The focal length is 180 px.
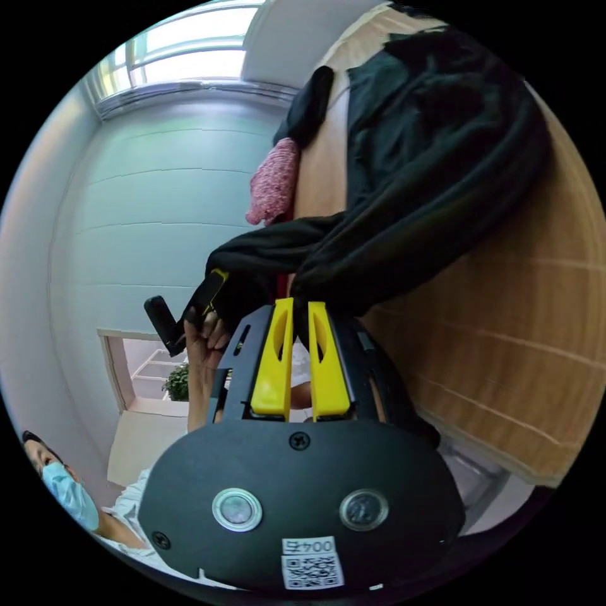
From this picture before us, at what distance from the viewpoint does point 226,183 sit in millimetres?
1320

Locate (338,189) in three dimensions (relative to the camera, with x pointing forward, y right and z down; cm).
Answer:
(36.7, 8.5, -28.6)

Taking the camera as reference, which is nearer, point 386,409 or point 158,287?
point 386,409

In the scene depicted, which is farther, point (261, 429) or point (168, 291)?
point (168, 291)

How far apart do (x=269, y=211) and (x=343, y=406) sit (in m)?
0.763

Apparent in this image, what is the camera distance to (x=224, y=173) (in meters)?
1.287

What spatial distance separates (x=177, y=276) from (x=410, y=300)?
6.048 feet

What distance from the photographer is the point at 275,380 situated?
0.226 ft

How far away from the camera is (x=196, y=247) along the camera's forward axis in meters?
1.394

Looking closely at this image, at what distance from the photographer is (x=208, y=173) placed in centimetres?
123.8

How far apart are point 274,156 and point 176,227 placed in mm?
1261

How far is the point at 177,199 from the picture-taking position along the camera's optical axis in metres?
1.213

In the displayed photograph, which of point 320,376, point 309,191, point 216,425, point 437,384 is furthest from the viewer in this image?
point 309,191

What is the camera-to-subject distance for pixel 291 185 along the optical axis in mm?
641

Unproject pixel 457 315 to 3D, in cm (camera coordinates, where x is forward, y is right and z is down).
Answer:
(14.5, 16.4, 0.8)

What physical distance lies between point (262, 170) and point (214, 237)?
98.3cm

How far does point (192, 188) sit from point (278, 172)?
1.240 meters

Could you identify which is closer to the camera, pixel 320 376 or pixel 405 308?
pixel 320 376

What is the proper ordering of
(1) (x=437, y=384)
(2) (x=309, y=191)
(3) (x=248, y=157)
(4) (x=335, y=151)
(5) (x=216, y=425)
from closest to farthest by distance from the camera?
(5) (x=216, y=425)
(1) (x=437, y=384)
(4) (x=335, y=151)
(2) (x=309, y=191)
(3) (x=248, y=157)

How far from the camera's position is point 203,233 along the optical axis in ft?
4.506

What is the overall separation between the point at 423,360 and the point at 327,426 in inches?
7.74

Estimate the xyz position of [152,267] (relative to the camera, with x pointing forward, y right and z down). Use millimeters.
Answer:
(1323, -1483, -385)

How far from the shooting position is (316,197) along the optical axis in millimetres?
475
